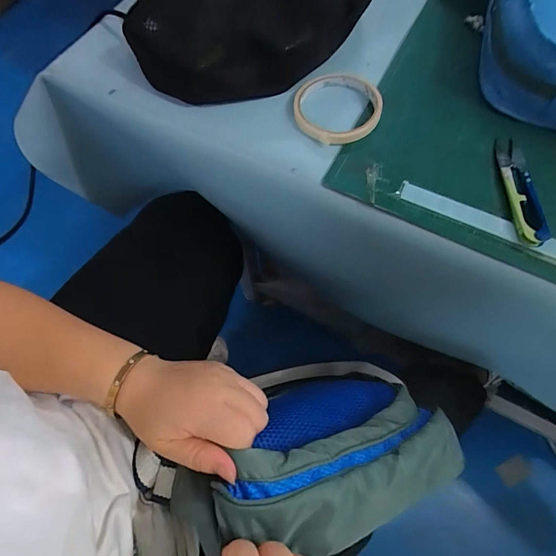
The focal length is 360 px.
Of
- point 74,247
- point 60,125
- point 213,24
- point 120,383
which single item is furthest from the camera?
point 74,247

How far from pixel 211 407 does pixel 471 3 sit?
1.720ft

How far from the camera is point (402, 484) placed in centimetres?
25.6

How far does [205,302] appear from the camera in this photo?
0.538m

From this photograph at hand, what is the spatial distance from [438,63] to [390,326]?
1.106 ft

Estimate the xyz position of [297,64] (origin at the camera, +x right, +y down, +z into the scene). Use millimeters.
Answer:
(19, -215, 363)

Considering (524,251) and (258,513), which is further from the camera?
(524,251)

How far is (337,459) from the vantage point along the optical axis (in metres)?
0.262

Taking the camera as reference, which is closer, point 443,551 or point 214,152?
point 214,152

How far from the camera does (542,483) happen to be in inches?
35.34

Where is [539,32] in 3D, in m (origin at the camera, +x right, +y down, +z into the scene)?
(0.230, -0.216, 0.318)

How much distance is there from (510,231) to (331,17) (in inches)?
10.06

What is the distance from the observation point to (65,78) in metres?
0.381

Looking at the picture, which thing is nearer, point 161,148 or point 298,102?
point 298,102

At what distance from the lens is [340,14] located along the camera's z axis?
34.5 cm

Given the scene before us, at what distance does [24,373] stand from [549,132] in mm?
519

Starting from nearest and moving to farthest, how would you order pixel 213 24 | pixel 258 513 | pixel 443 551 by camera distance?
pixel 258 513 → pixel 213 24 → pixel 443 551

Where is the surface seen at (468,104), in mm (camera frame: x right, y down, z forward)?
(200, -182, 378)

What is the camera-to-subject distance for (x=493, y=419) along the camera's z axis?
2.976ft

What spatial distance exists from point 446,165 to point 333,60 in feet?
0.557

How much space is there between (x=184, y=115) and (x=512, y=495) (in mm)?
1099

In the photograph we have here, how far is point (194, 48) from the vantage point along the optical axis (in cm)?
34.8

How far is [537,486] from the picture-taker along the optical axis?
2.933 ft
